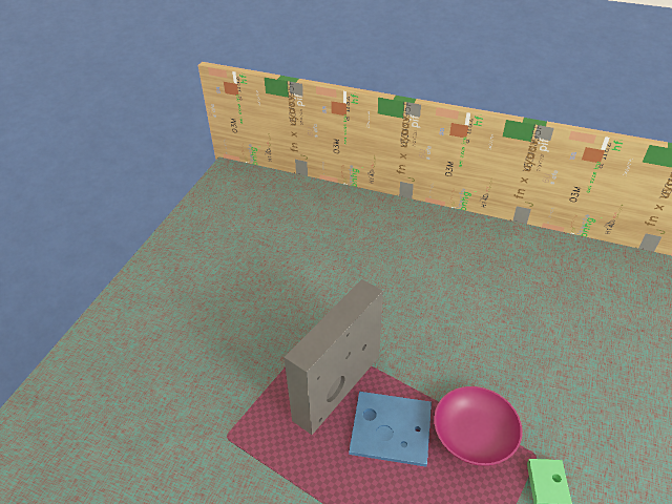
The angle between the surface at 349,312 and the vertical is 90°.
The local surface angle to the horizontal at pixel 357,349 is 90°.
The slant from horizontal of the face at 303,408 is 90°.
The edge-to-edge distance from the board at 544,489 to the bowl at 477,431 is 2.5 centimeters.
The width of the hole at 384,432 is 2.9 centimeters.
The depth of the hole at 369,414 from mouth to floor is 0.8 centimeters.
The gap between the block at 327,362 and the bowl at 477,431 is 14.5 centimeters.
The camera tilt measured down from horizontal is 44°.
